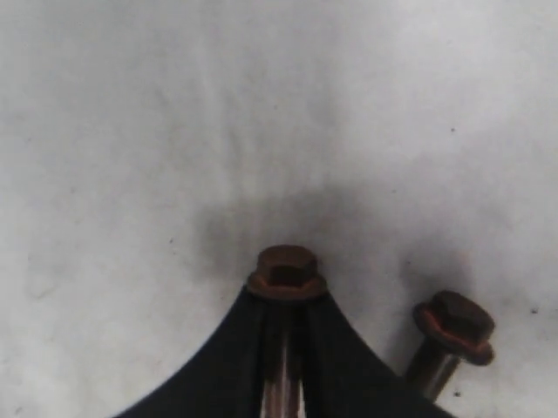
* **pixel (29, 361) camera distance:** 147 millimeters
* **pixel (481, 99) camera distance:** 109 millimeters
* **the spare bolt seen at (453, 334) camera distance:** 113 millimeters
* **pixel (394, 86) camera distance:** 112 millimeters
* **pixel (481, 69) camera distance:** 107 millimeters
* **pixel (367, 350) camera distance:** 82 millimeters
